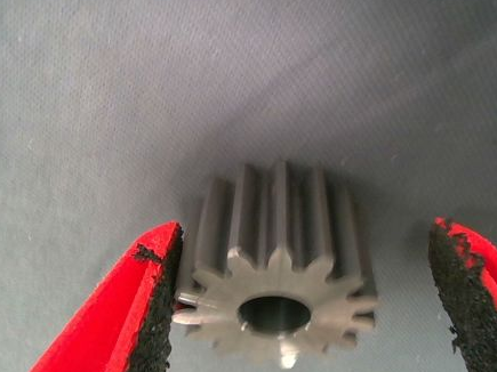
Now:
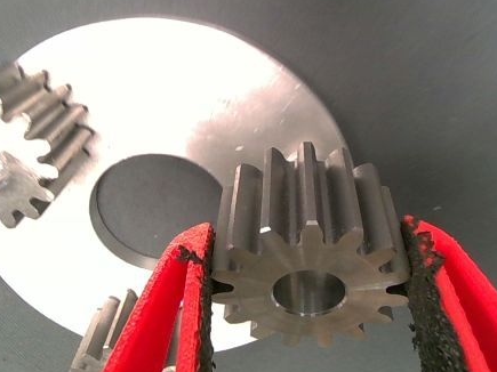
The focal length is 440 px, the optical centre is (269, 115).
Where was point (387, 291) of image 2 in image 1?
on the gripper
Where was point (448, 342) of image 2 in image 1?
on the gripper
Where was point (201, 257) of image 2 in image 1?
on the gripper
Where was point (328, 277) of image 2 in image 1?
on the gripper
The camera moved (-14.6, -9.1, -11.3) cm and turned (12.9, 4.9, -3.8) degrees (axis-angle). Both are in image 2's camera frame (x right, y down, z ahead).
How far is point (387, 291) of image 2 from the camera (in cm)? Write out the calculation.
Same point in image 1: it moves with the camera, so can't triangulate
Depth by eye ~ 8.8 cm
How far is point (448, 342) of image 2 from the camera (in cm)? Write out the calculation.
Same point in image 1: it moves with the camera, so can't triangulate
Depth by eye ~ 6.8 cm
